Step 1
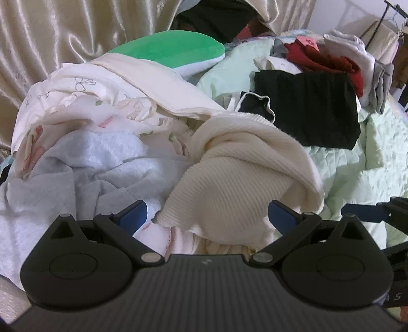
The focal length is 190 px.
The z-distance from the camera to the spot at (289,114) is 37.8 centimeters.
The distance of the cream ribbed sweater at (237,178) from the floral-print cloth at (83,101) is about 19.0 centimeters.
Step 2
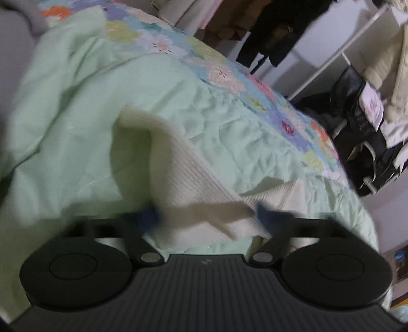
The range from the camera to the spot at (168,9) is 57.6 centimeters.
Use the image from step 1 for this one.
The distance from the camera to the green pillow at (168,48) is 38.4 centimeters.
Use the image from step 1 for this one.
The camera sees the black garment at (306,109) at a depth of 36.6 centimeters.
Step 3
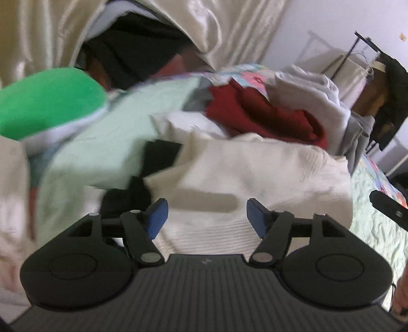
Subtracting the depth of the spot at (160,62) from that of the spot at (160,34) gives -7.7 centimeters.
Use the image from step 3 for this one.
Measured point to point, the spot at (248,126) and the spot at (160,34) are 39.3 centimeters apart.
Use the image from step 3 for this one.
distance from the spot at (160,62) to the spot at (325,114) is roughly 48.0 centimeters
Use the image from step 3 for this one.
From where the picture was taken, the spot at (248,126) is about 30.7 centimeters away.
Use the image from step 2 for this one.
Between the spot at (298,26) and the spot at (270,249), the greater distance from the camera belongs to the spot at (298,26).
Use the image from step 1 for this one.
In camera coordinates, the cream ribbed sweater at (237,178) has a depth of 20.6 centimeters.
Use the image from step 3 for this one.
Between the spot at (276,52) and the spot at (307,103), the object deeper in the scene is the spot at (276,52).
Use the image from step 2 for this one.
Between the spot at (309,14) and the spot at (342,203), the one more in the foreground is the spot at (342,203).
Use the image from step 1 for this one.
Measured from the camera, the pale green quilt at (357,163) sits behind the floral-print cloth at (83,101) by 22.1 centimeters.
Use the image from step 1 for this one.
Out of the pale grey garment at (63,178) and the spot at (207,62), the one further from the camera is the spot at (207,62).
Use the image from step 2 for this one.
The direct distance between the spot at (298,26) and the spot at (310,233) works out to 87.6 centimeters.
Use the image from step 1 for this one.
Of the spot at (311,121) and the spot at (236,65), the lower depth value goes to the spot at (311,121).
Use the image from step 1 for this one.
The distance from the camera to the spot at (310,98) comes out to 36.2 centimeters.
